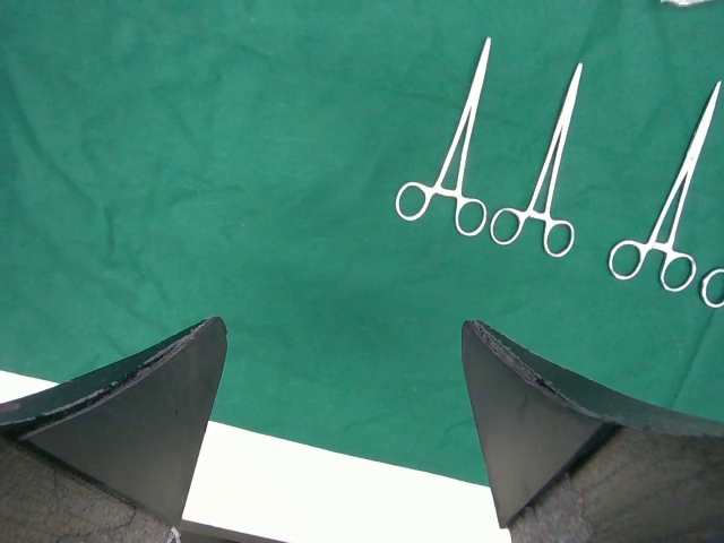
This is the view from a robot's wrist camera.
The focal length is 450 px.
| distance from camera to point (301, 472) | 38 cm |
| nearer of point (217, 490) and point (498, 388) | point (498, 388) |
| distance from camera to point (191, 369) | 12 cm |
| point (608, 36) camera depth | 32 cm |
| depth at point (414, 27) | 31 cm |
